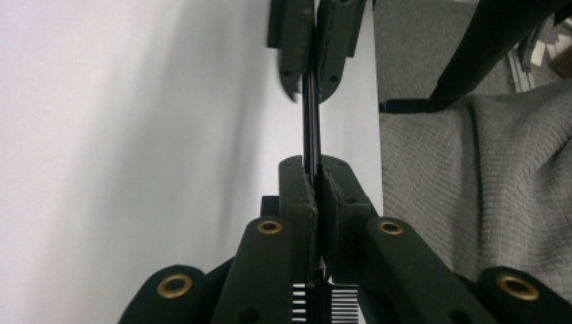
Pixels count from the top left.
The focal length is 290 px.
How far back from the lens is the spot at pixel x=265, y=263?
Approximately 6.0 cm
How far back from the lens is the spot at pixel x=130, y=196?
Approximately 17.5 cm
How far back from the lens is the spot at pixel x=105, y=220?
Approximately 16.8 cm
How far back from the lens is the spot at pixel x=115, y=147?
Approximately 18.3 cm
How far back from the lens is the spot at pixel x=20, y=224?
Approximately 16.3 cm
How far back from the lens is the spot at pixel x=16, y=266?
Approximately 15.6 cm
